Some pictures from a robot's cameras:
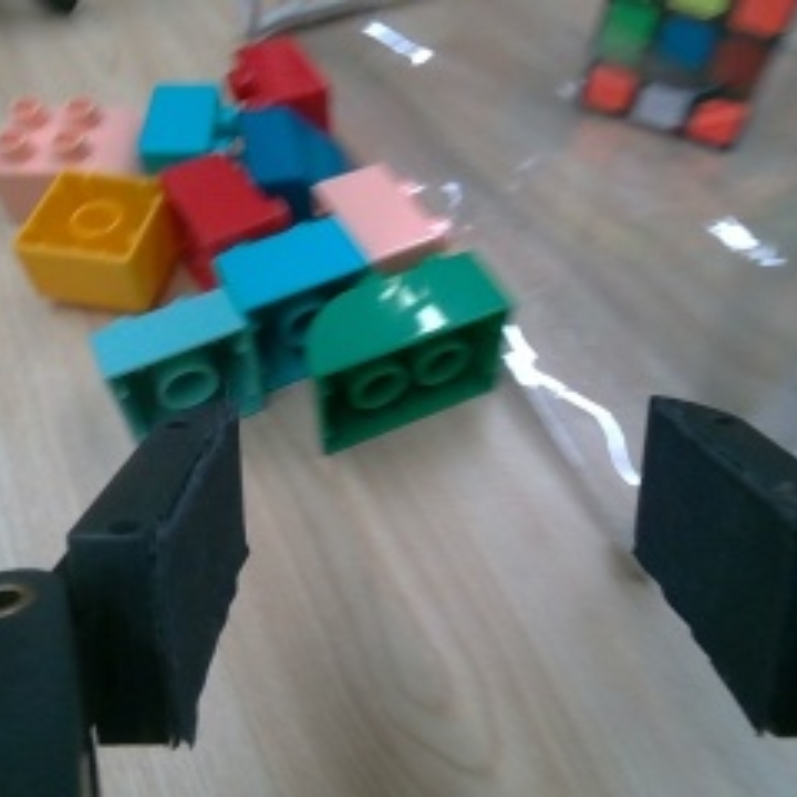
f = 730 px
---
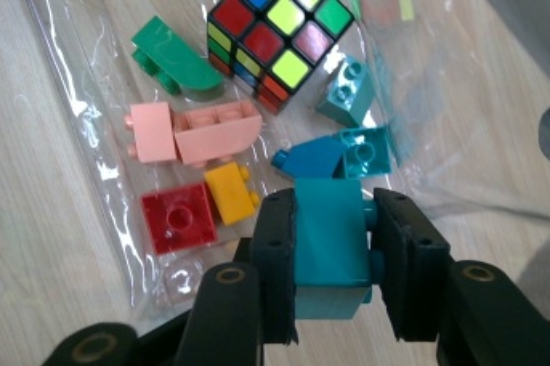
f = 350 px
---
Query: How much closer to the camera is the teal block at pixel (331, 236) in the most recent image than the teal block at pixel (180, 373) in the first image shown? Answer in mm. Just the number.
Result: 62
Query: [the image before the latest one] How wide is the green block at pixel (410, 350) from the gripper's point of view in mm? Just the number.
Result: 46
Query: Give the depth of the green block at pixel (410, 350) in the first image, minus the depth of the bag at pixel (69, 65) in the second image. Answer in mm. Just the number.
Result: -37
